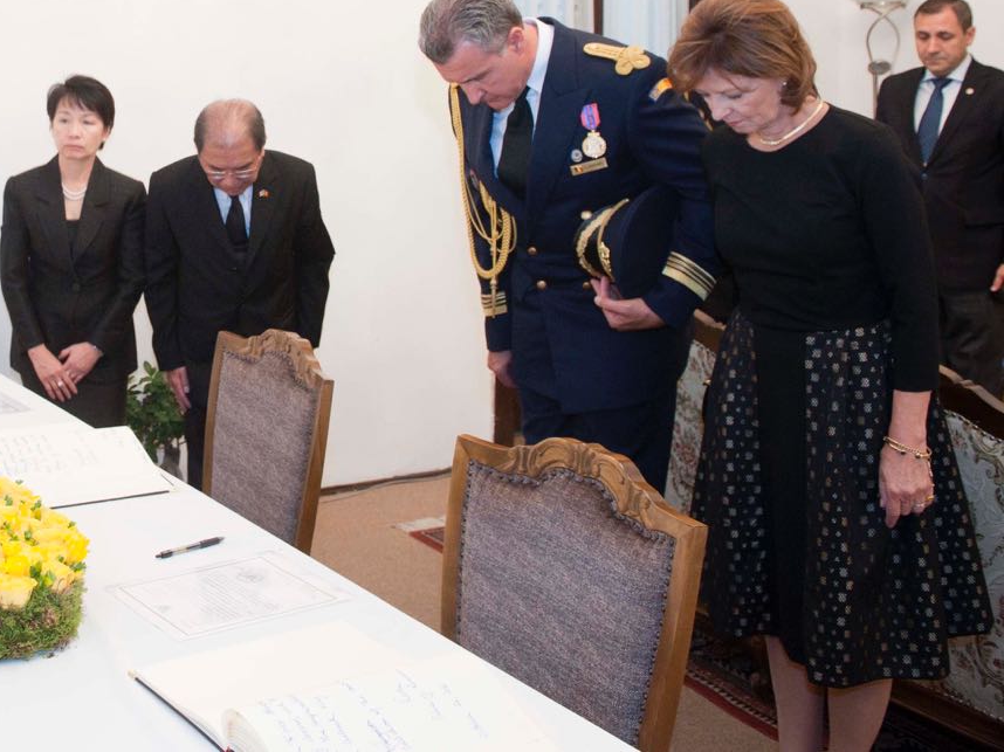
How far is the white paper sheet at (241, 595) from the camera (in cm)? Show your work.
Endpoints: (112, 589), (340, 598)
Actual span ≈ 30.2 cm
Apparent span = √((340 − 112)² + (598 − 589)²) = 228 px
Focal length ≈ 1390 px
Distance from the camera = focal length × actual span / apparent span = 1390 × 30.2 / 228 = 184.1 cm
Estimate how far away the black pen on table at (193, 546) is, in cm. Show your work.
Endpoints: (155, 556), (223, 539)
Actual span ≈ 10.2 cm
Apparent span = √((223 − 155)² + (556 − 539)²) = 70 px
Distance from the camera = focal length × actual span / apparent span = 1390 × 10.2 / 70 = 202.5 cm
